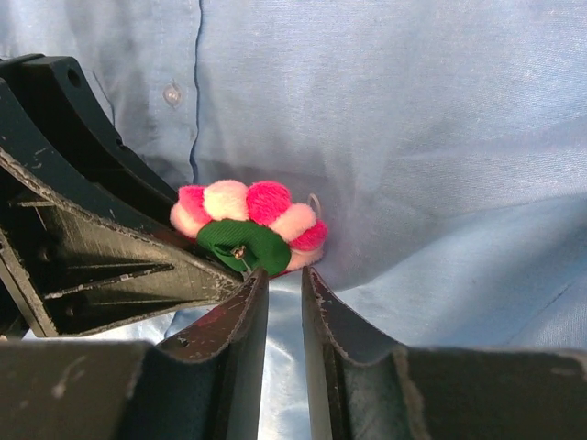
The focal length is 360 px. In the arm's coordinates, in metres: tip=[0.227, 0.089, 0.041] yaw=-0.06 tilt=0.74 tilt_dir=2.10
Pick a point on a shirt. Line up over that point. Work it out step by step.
Shirt: pixel (413, 137)
Spot straight below the gripper: (290, 266)
Gap right in the picture ≈ 0.043 m
Gap up in the picture ≈ 0.055 m
Picture right, in the arm's axes = (cos(yaw), sin(yaw)) = (cos(-0.06), sin(-0.06)) = (0.998, -0.060)
Picture up, in the arm's axes = (-sin(yaw), cos(yaw)) = (0.060, 0.998)
Move = gap right × picture right + gap up × picture up = 0.043 × (0.998, -0.060) + 0.055 × (0.060, 0.998) = (0.046, 0.052) m
Target = tip + move = (0.227, 0.089) + (0.046, 0.052) = (0.273, 0.141) m
Length of the move = √(0.046² + 0.052²) = 0.069 m
Already lined up (within 0.02 m)? 0.069 ≥ 0.02, so no
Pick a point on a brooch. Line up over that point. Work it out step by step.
Brooch: pixel (248, 229)
Spot straight below the gripper: (290, 266)
Gap right in the picture ≈ -0.015 m
Gap up in the picture ≈ 0.017 m
Picture right, in the arm's axes = (cos(yaw), sin(yaw)) = (cos(-0.06), sin(-0.06)) = (0.998, -0.060)
Picture up, in the arm's axes = (-sin(yaw), cos(yaw)) = (0.060, 0.998)
Move = gap right × picture right + gap up × picture up = -0.015 × (0.998, -0.060) + 0.017 × (0.060, 0.998) = (-0.014, 0.018) m
Target = tip + move = (0.227, 0.089) + (-0.014, 0.018) = (0.213, 0.107) m
Length of the move = √((-0.014)² + 0.018²) = 0.023 m
Already lined up (within 0.02 m)? 0.023 ≥ 0.02, so no
